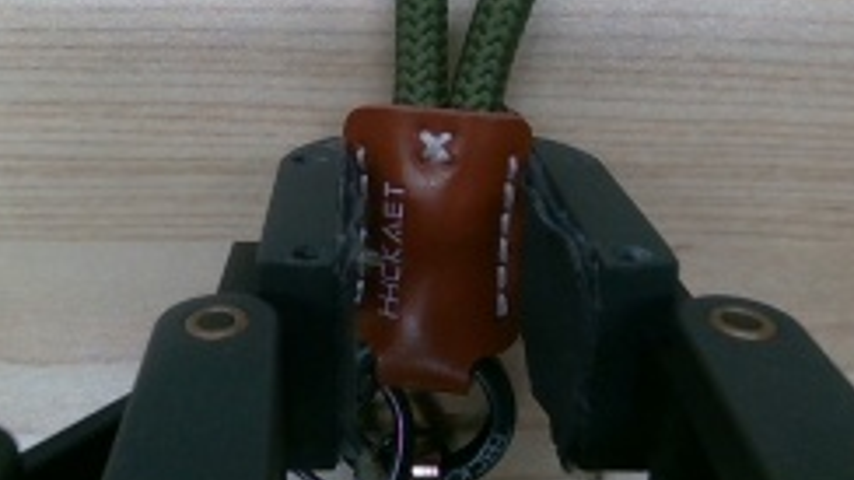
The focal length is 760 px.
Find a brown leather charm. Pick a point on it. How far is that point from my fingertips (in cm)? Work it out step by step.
Where the fingertips would meet: at (433, 205), depth ~ 11.2 cm
Brown leather charm: at (442, 155), depth ~ 8.1 cm
Ahead = object depth - fingertip depth = 8.1 - 11.2 = -3.1 cm
Right of the fingertips ~ -0.1 cm
Down from the fingertips ~ -0.7 cm
Total distance = sqrt(ahead**2 + right**2 + down**2) = sqrt((-3.1)**2 + (-0.1)**2 + (-0.7)**2) = 3.2 cm
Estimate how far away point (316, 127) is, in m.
0.11
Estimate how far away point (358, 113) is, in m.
0.08
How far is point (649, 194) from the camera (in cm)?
10.9
